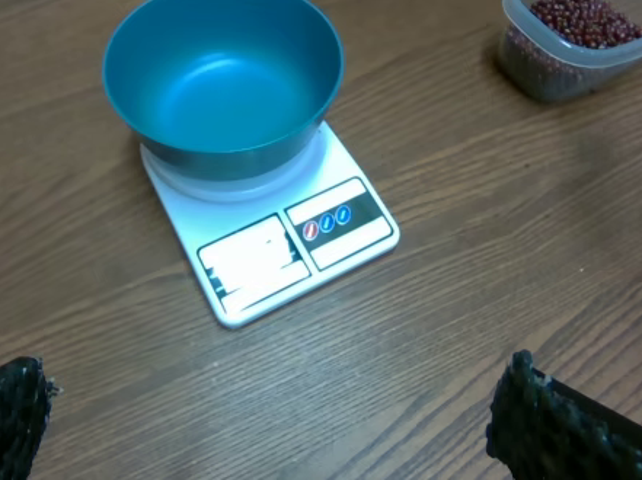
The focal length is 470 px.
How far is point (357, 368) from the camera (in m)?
0.327
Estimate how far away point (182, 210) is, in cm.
36.0
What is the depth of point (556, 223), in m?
0.383
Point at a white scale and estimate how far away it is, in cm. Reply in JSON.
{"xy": [278, 230], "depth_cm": 35.6}
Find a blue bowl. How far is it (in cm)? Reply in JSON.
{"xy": [223, 72], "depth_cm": 40.1}
